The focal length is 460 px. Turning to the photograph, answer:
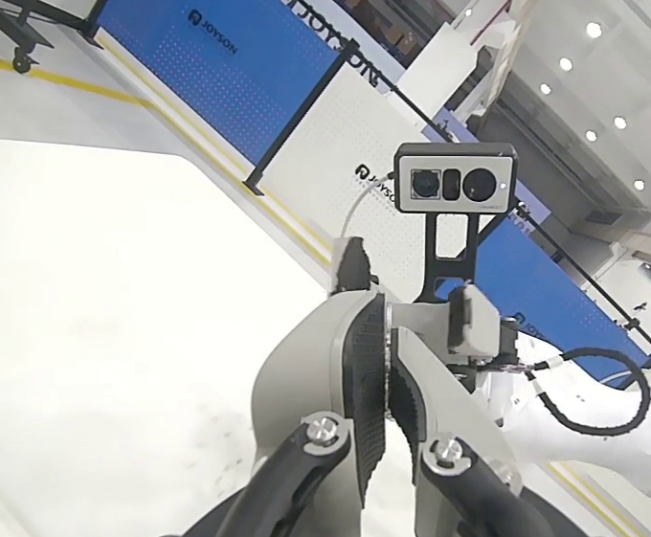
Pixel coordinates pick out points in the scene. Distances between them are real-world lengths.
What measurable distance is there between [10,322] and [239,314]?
0.242 metres

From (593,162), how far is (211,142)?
524.7cm

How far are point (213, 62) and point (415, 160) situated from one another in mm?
3261

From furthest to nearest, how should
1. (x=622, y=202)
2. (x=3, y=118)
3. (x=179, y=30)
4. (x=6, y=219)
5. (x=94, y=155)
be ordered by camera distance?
(x=622, y=202)
(x=179, y=30)
(x=3, y=118)
(x=94, y=155)
(x=6, y=219)

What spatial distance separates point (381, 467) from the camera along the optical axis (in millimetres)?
492

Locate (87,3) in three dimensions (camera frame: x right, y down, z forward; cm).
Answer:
(-145.9, -162.4, 319.9)

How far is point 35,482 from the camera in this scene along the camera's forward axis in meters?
0.250

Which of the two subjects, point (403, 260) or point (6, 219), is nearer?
point (6, 219)

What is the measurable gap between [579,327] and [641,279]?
12.478 feet

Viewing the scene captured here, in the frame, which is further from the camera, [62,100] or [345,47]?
[345,47]

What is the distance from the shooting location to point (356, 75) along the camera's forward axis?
299.1cm

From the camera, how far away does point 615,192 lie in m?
6.083

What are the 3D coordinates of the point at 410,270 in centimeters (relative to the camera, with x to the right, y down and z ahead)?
(58.7, 1.0, 317.1)

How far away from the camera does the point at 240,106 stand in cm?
320.0

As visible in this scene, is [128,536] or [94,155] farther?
[94,155]

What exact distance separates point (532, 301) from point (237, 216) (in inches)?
104.24

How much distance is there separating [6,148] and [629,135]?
6753mm

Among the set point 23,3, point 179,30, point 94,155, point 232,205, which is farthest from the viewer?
point 179,30

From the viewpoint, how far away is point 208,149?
10.984ft

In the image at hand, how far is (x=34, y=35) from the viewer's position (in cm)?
258.6

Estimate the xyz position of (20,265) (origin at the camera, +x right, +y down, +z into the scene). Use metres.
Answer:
(-0.227, -0.001, 0.373)

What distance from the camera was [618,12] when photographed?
4163mm

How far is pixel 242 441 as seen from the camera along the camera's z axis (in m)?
0.378
